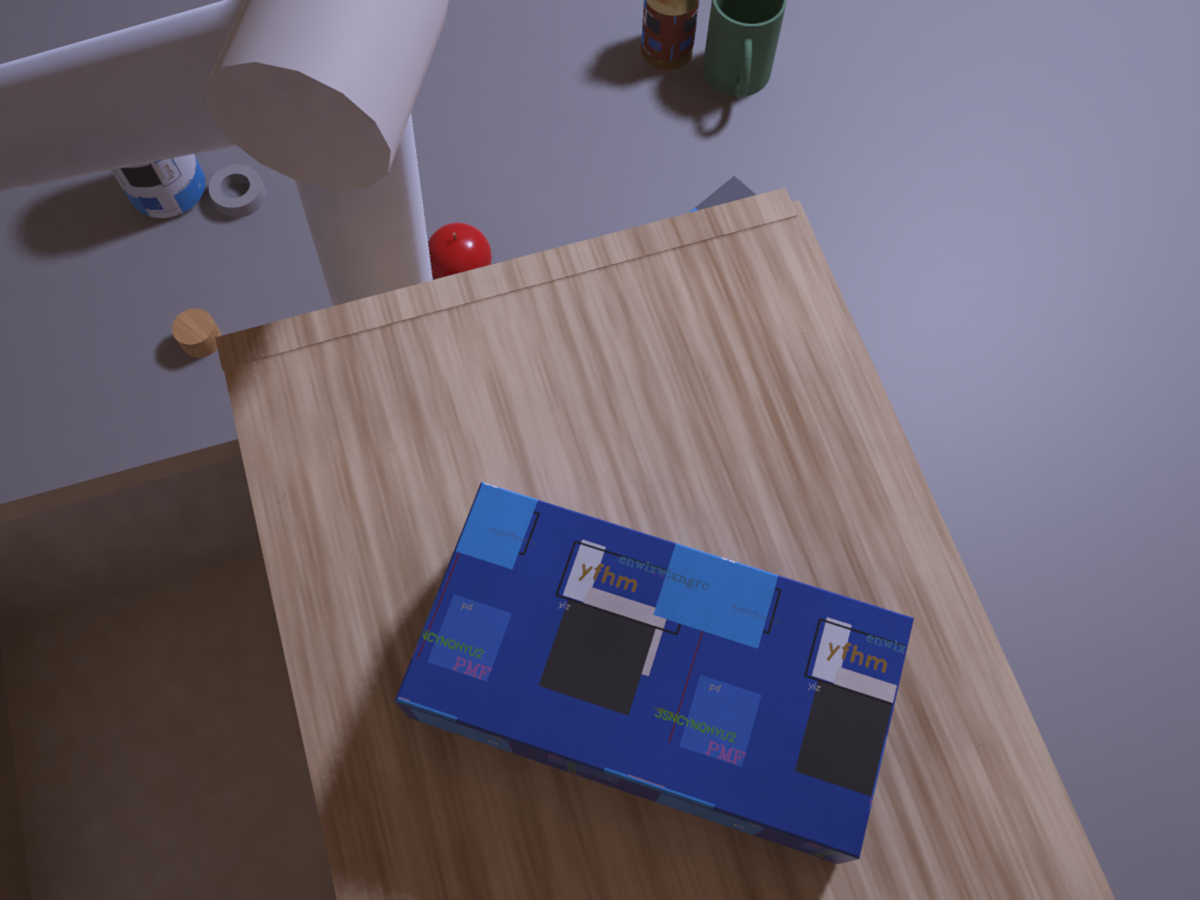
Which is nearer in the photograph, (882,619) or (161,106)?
(882,619)

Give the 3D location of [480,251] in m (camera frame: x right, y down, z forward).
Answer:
(-0.122, -0.203, 1.177)

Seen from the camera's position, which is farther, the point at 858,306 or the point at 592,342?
the point at 858,306

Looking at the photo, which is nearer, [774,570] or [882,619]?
[882,619]

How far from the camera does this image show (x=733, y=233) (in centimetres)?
47.6

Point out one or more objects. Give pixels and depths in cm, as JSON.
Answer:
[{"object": "mug", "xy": [742, 45], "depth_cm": 124.6}, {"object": "box", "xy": [661, 672], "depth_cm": 37.2}]

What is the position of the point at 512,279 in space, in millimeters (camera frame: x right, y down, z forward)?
(-35, -69, 466)

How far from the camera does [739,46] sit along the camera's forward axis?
4.093ft

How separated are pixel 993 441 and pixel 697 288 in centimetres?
78.5

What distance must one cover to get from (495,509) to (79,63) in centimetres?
25.9

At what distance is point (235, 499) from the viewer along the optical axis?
1.704 feet

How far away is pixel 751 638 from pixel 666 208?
945 mm

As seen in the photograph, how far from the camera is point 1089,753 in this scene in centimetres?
104.5

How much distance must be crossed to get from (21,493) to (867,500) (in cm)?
96.5

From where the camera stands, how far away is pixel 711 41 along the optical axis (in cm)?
127.3

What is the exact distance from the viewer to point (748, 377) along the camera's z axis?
0.451 m

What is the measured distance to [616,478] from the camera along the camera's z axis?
1.423ft

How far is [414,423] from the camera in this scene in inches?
17.37
